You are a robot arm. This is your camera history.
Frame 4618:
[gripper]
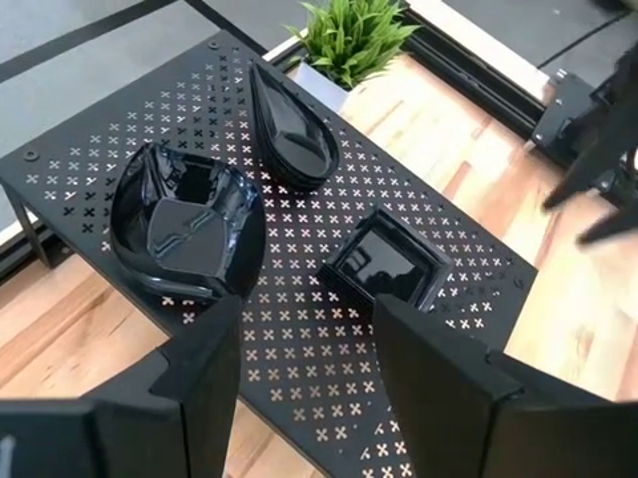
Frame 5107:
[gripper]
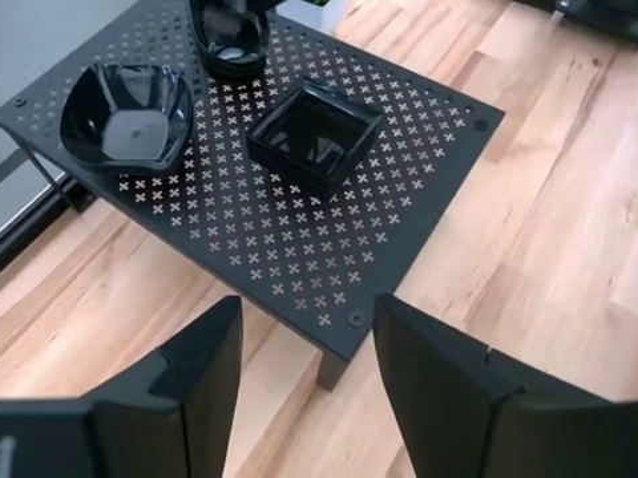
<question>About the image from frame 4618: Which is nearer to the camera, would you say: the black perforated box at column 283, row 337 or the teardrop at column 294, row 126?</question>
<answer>the black perforated box</answer>
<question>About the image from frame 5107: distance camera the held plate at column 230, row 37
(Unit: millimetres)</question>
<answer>~317 mm</answer>
